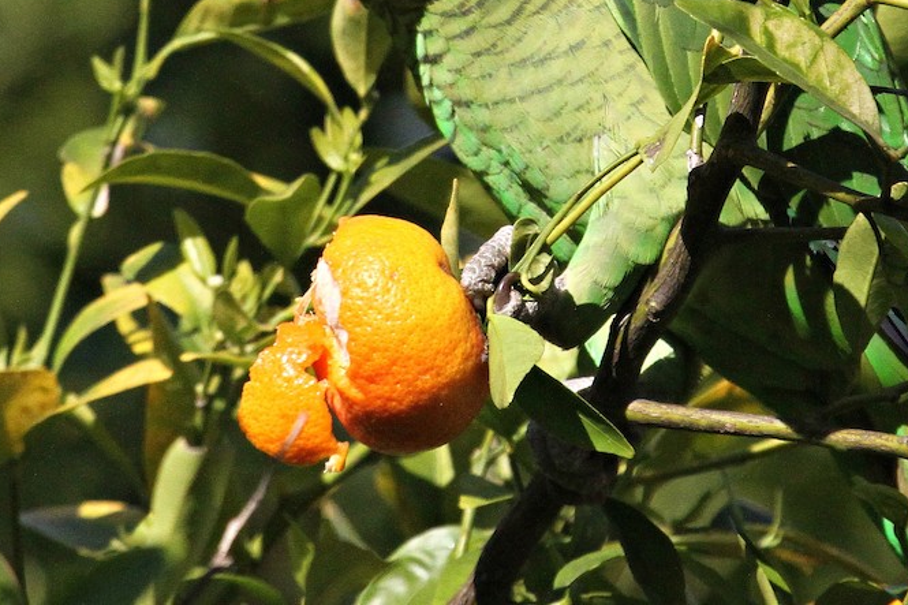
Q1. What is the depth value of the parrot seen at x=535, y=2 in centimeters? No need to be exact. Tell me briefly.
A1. Roughly 56 centimeters from the viewpoint.

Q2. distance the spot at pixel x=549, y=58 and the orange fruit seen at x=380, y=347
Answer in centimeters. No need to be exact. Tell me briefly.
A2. It's about 14 centimeters.

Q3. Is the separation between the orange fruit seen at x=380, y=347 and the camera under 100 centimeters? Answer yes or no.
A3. Yes

